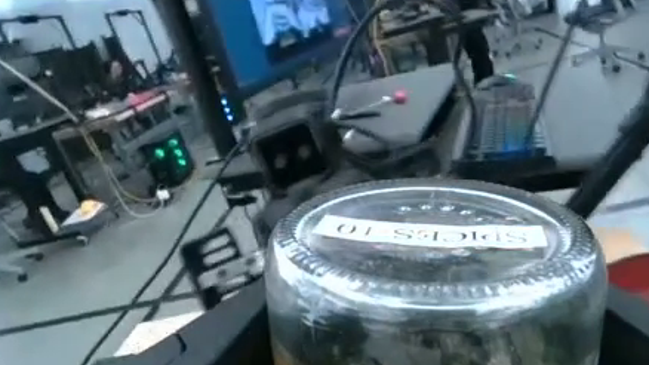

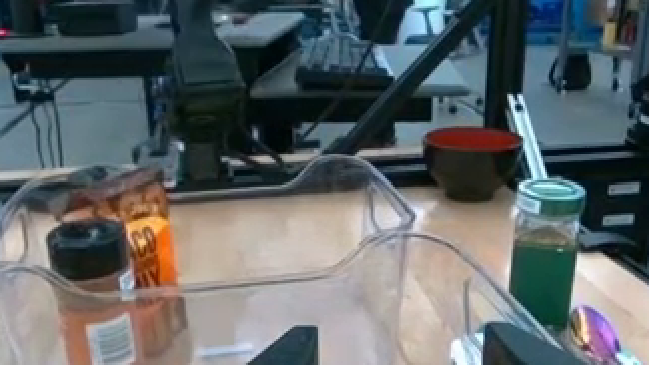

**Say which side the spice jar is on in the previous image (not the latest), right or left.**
right

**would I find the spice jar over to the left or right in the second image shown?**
left

